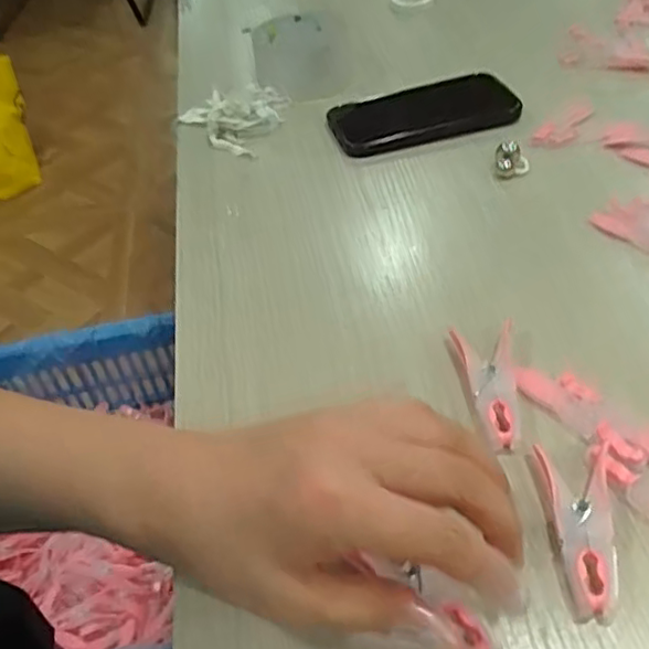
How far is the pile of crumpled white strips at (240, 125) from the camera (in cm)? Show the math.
Opposite edges: (187, 110), (254, 157)
Actual size: about 7.0 cm
Size in the image = sqrt((254 - 187)^2 + (157 - 110)^2) = 82 px
Focal length: about 680 px
Distance = focal length * actual size / size in the image = 680 * 7.0 / 82 = 58.0 cm
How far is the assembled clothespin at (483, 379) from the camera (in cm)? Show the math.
Opposite edges: (502, 325), (514, 449)
Actual size: about 6.3 cm
Size in the image = sqrt((514 - 502)^2 + (449 - 325)^2) = 125 px
Distance = focal length * actual size / size in the image = 680 * 6.3 / 125 = 34.3 cm
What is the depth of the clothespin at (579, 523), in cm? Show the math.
Opposite edges: (594, 460), (609, 619)
Actual size: about 6.9 cm
Size in the image = sqrt((609 - 594)^2 + (619 - 460)^2) = 160 px
Distance = focal length * actual size / size in the image = 680 * 6.9 / 160 = 29.3 cm
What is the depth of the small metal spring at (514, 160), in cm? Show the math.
Opposite edges: (510, 140), (510, 179)
Actual size: about 2.8 cm
Size in the image = 179 - 140 = 39 px
Distance = focal length * actual size / size in the image = 680 * 2.8 / 39 = 48.8 cm
